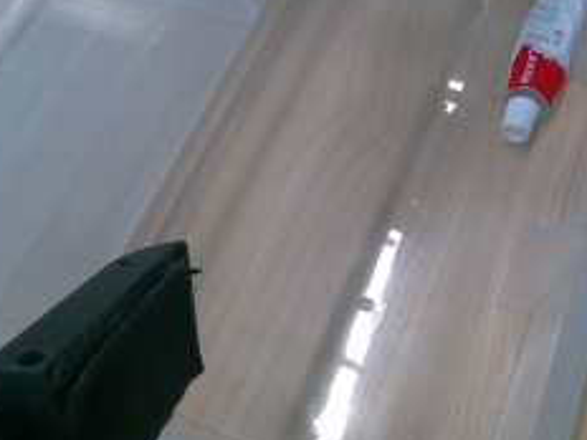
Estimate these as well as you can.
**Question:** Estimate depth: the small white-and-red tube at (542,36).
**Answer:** 0.250 metres.

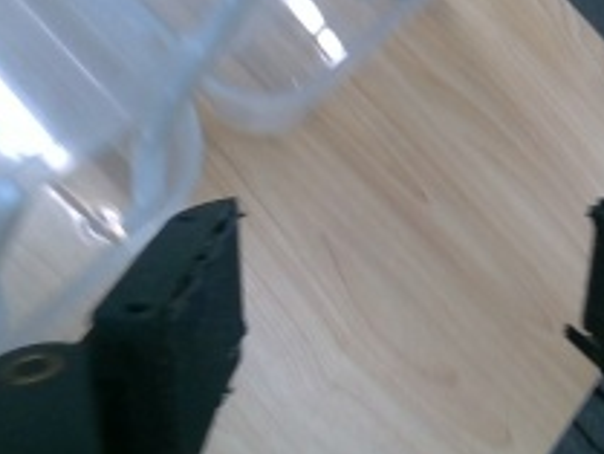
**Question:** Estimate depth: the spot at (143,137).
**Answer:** 0.305 metres.

